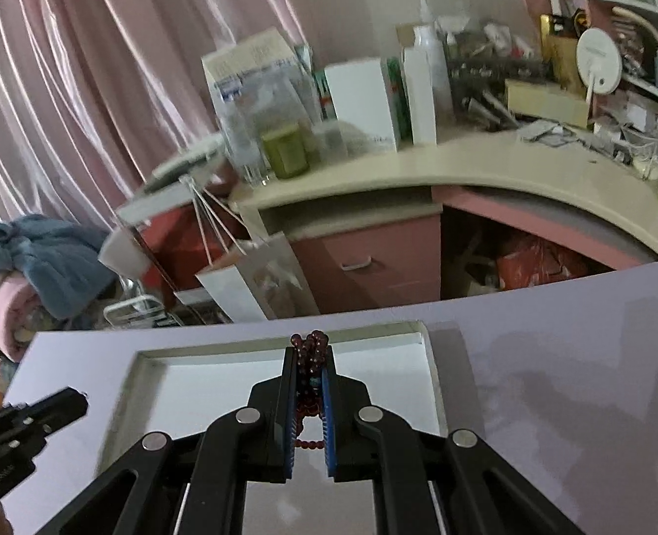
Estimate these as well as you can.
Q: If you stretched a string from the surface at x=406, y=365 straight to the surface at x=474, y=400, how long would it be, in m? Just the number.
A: 0.062
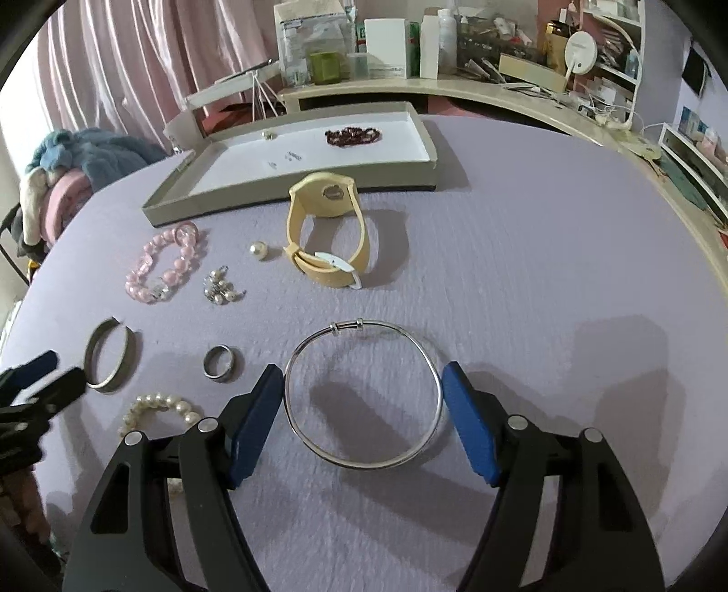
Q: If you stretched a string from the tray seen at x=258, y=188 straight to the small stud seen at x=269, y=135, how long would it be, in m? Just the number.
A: 0.180
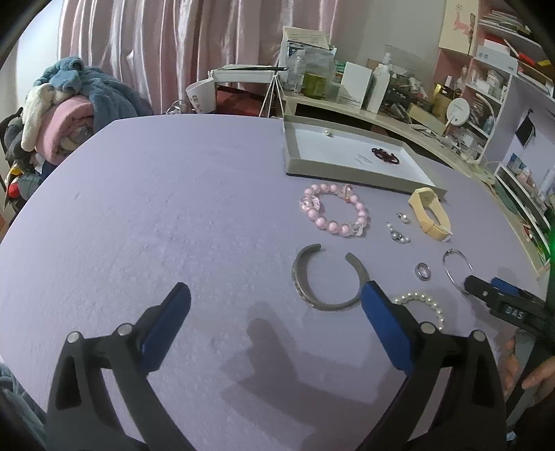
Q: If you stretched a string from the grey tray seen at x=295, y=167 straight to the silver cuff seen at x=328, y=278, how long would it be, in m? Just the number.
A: 0.153
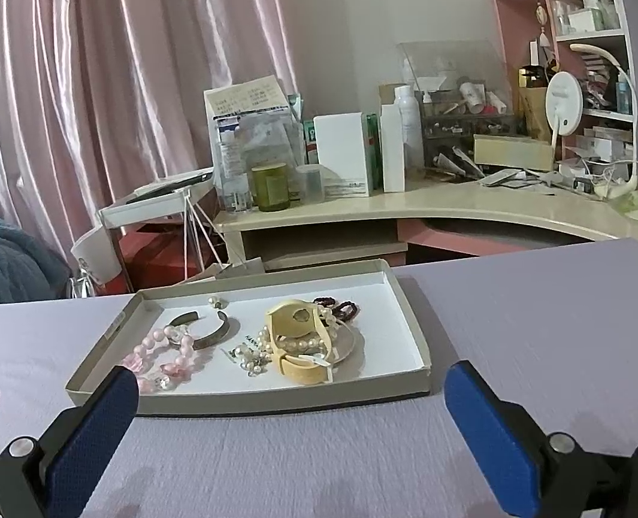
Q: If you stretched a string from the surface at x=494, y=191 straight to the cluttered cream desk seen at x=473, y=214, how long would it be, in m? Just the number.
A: 0.152
